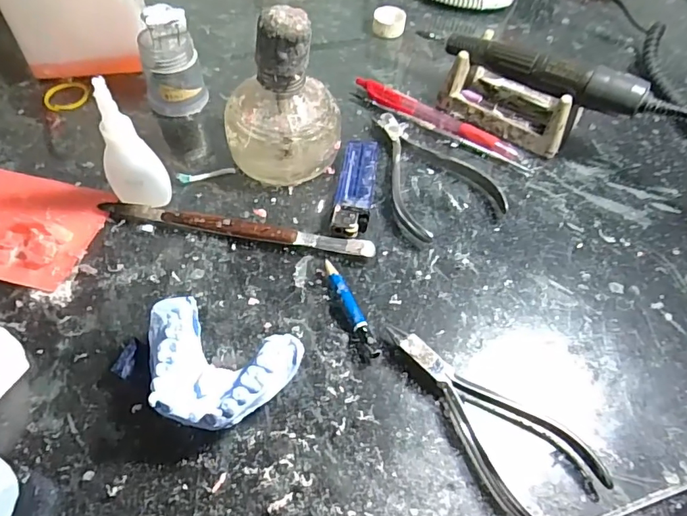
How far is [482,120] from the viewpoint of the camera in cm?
37.5

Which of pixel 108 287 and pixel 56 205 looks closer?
pixel 108 287

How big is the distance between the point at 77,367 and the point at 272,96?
193 millimetres

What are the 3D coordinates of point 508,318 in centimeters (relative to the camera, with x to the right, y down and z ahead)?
(9.7, 3.5, 28.3)

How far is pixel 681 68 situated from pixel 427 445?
0.43 m

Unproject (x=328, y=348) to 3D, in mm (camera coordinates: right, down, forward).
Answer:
(-8, 49, 265)

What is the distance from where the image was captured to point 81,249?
0.952 feet

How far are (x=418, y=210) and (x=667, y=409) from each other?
0.18m

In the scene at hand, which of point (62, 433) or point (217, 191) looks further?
point (217, 191)

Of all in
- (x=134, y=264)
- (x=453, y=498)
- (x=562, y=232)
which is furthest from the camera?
(x=562, y=232)

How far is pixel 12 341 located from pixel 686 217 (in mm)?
422

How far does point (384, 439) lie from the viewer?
239mm

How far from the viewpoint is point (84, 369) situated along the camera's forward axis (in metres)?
0.25

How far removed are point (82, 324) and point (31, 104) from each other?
20.5 centimetres

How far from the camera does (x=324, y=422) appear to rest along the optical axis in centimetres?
24.2

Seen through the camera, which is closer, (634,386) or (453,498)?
(453,498)

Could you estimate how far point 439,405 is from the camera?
248 mm

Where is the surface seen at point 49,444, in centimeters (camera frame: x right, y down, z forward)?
(-13.8, 8.8, 22.8)

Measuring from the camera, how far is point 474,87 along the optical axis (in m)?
0.39

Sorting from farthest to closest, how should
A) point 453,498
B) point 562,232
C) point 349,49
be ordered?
1. point 349,49
2. point 562,232
3. point 453,498

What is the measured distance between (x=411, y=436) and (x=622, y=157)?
0.899 ft

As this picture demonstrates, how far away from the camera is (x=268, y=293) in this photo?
11.13 inches

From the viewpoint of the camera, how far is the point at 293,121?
30.1 cm
